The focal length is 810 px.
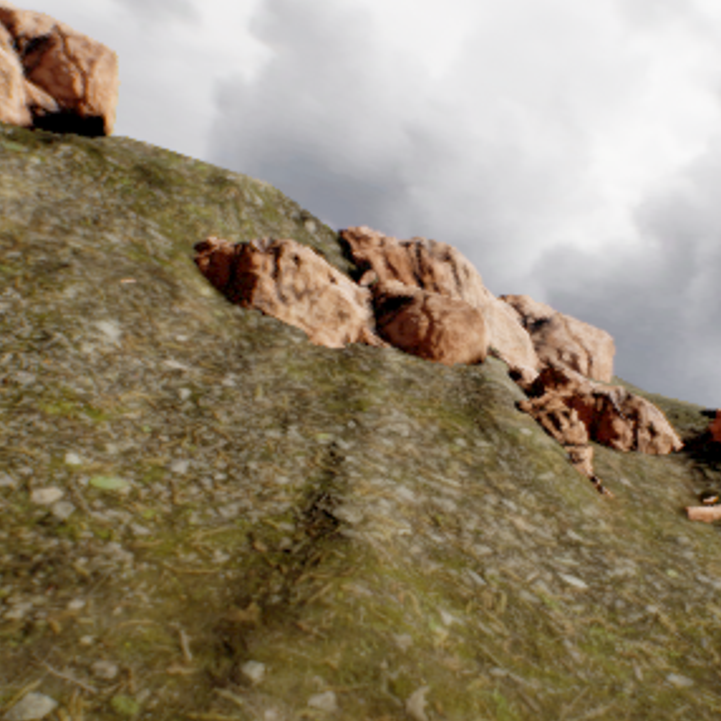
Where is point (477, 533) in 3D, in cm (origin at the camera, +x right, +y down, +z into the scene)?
(627, 905, 4110)

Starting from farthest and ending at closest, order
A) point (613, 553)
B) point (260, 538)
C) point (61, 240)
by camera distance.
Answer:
point (61, 240), point (613, 553), point (260, 538)

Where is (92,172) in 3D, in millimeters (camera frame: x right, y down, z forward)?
(-23218, -16648, 78750)

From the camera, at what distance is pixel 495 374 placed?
215ft

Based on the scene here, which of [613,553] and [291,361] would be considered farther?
[291,361]

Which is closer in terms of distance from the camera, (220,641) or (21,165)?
(220,641)

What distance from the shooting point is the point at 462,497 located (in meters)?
44.4

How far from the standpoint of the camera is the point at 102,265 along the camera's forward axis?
63121 mm

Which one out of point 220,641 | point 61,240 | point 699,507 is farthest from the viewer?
point 61,240

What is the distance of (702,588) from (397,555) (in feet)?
56.9

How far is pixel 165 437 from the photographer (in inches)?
1771

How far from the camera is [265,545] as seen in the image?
36647mm

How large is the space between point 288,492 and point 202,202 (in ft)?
157

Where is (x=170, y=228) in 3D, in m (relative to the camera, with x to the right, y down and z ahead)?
(-15.93, -11.41, 75.60)

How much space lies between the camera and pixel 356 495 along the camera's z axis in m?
41.1

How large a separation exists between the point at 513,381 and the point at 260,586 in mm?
37712

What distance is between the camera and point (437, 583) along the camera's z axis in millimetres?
35515

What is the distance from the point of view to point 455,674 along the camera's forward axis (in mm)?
29985

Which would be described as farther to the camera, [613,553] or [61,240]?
[61,240]

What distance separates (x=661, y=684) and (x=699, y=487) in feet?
89.7

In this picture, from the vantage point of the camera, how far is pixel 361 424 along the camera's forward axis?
5007 centimetres

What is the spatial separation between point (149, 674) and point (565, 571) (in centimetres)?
2135

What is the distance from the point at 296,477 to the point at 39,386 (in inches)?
578
